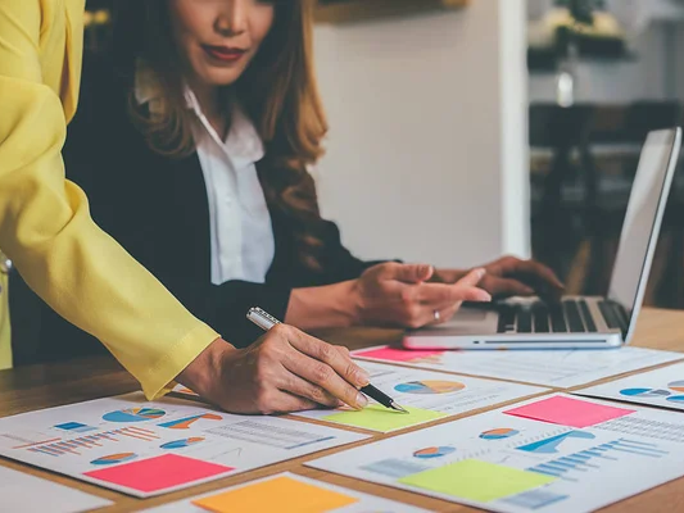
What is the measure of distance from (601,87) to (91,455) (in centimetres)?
798

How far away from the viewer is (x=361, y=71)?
3.39 meters

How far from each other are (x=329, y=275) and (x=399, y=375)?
629mm

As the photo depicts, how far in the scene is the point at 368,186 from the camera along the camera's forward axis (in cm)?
341

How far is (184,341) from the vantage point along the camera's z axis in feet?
3.30

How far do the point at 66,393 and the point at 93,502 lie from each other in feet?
1.31

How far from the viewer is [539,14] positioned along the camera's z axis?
5901 mm

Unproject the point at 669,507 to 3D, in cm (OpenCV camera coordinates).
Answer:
(22, 17, 66)

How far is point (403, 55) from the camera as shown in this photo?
325 centimetres

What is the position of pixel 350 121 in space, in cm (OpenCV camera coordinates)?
(3, -47, 344)

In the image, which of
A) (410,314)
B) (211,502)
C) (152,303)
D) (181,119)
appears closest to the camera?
(211,502)

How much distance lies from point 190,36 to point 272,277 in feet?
1.41

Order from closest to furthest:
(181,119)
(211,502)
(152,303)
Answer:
(211,502) < (152,303) < (181,119)

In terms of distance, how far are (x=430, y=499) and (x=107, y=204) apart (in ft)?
3.20

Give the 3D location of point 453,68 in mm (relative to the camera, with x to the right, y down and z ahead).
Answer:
(349, -587, 3112)

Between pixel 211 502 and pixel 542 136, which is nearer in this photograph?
pixel 211 502

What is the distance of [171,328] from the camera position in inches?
39.8

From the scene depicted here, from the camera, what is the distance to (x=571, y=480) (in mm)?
712

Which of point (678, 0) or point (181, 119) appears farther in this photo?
point (678, 0)

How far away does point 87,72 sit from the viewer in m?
1.60

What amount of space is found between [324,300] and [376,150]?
77.4 inches

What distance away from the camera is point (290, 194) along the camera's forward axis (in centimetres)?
174

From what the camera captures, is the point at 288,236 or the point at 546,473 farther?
the point at 288,236
